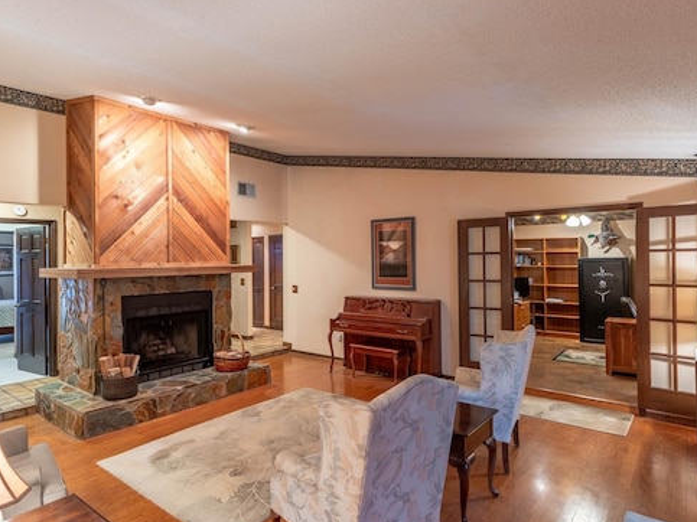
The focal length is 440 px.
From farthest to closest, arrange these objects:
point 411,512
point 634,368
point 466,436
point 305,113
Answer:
point 634,368 > point 305,113 > point 466,436 > point 411,512

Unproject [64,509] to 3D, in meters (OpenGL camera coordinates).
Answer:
(-1.07, -0.94, -1.57)

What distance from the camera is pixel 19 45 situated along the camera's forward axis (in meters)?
2.87

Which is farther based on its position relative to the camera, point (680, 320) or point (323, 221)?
point (323, 221)

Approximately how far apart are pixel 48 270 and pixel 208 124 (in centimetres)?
231

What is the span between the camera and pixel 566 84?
2.56 m

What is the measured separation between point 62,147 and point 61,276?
4.36 ft

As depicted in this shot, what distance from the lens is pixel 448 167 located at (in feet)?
18.9

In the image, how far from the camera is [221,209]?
17.5ft

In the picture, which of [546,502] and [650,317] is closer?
[546,502]

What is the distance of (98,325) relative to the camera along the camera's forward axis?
164 inches

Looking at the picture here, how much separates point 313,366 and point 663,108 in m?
4.88

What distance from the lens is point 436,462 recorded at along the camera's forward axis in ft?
7.06

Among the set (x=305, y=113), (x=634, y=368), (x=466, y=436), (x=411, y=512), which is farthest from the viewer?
(x=634, y=368)

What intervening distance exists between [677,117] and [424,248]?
327 centimetres

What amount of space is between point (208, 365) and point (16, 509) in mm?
3361

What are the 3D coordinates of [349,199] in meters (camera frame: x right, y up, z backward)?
(0.00, 0.91, -6.59)

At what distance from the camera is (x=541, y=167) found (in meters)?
5.16

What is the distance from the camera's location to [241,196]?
20.7ft

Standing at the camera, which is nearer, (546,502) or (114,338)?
(546,502)

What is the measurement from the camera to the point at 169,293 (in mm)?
4849

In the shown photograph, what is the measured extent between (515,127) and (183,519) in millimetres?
3704

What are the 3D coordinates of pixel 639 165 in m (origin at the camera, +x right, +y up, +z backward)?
(2.90, 0.96, -4.62)
